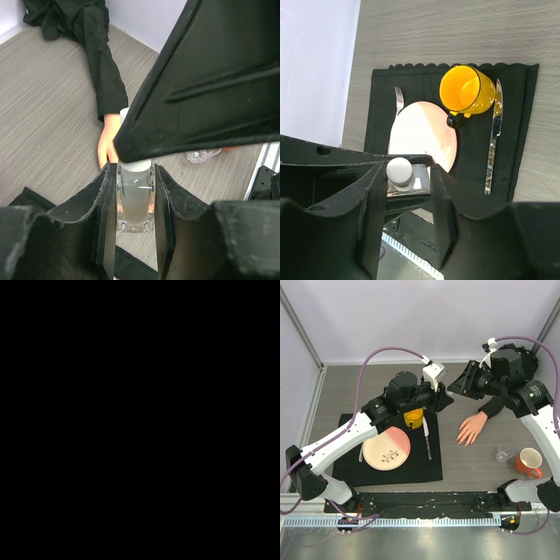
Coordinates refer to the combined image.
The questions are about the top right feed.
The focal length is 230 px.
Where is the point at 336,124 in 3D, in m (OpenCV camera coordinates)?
(-0.324, -0.060, 0.873)

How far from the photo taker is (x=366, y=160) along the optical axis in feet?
0.537

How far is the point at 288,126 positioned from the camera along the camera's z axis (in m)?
0.741

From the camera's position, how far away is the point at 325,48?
772 millimetres

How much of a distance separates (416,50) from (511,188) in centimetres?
41.2

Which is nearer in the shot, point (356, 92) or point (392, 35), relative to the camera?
point (392, 35)

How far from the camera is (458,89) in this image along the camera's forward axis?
1.627ft

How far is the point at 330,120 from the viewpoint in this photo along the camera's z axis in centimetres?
85.1

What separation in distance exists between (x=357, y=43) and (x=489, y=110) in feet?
1.756

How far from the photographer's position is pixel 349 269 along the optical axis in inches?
2.53

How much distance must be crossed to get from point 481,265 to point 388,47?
704 millimetres

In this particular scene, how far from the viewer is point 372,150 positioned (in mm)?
707

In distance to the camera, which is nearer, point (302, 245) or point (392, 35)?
point (302, 245)

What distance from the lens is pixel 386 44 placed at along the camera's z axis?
2.224 feet

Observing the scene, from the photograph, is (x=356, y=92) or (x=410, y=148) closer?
(x=410, y=148)

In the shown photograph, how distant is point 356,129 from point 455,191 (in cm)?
71.2

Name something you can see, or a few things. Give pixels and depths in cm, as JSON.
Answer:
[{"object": "white cap", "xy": [399, 169], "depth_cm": 13.4}, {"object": "fork", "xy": [399, 96], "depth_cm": 63.2}]

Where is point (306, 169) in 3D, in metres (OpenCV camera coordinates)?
(-0.077, 0.020, 0.152)
